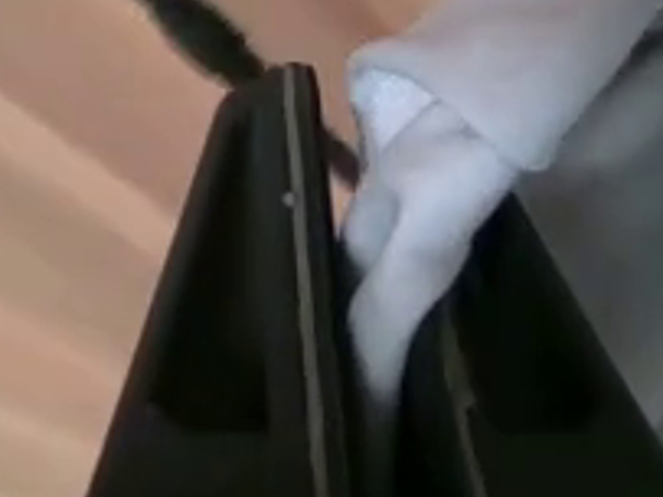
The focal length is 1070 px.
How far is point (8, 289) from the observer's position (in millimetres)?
1115

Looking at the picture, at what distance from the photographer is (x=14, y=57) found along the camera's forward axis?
0.86m

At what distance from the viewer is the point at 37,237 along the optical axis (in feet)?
3.46

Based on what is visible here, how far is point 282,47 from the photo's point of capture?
0.90 meters

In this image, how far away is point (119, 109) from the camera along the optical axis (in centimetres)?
92.6

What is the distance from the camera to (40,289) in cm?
112.4

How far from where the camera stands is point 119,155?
3.196 feet

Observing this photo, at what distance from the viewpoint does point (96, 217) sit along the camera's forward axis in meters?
1.04
